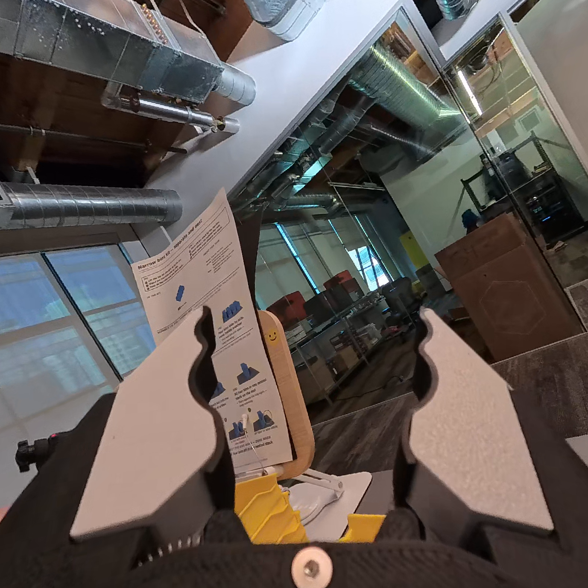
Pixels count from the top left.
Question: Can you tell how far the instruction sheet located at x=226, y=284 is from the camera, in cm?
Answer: 55.3 centimeters from the camera.

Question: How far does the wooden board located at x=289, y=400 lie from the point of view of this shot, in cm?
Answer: I'd estimate 44.3 centimeters.

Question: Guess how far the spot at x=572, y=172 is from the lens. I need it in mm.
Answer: That's 3162 millimeters.

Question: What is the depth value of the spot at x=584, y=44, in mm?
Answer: Depth: 2859 millimeters.

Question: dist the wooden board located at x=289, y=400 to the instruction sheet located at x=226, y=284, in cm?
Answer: Looks like 21.2 centimeters.

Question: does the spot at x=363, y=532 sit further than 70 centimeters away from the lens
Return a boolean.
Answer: False

